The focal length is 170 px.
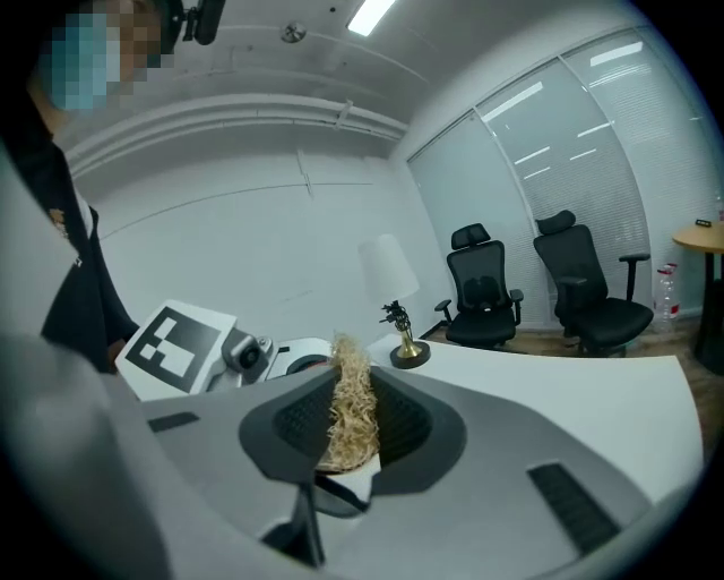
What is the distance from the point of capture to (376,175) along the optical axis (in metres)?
2.040

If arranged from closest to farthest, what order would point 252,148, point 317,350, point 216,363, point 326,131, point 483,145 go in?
point 216,363
point 317,350
point 483,145
point 252,148
point 326,131

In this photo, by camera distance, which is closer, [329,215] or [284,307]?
[284,307]

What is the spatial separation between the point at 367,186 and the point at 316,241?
3.351 ft

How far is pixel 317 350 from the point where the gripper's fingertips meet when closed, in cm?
6.0

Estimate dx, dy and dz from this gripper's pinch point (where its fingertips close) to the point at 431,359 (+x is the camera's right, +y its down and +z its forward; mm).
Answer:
(220, 169, 356)

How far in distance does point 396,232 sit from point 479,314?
51.30 inches

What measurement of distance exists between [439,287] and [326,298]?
1.510 m

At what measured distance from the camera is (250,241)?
1.342m

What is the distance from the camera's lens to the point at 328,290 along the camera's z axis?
5.218ft

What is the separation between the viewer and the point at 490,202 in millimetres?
1387

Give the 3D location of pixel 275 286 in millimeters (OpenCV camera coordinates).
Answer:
(-736, 7, 1395)

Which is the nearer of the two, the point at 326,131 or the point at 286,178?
the point at 286,178

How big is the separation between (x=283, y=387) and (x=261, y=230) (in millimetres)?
1670

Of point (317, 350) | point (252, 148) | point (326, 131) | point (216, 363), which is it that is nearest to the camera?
point (216, 363)

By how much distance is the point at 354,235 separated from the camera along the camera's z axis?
178.2 cm

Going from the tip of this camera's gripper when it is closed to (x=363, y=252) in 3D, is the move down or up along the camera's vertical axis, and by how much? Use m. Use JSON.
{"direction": "up", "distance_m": 0.144}

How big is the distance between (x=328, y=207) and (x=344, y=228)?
0.913 ft

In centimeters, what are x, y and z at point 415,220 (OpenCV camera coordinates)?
(76.2, -88.7, 218.7)

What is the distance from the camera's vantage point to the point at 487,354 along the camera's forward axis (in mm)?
377

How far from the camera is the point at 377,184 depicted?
6.642 ft

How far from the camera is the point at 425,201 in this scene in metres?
2.009

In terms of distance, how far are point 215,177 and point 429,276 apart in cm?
272.5

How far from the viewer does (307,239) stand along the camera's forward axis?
61.45 inches

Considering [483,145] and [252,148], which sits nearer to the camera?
[483,145]

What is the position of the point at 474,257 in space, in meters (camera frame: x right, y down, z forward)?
(0.997, -0.240, 1.313)

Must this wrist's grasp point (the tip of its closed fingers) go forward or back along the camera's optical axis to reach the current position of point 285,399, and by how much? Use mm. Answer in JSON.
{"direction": "back", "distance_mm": 40}
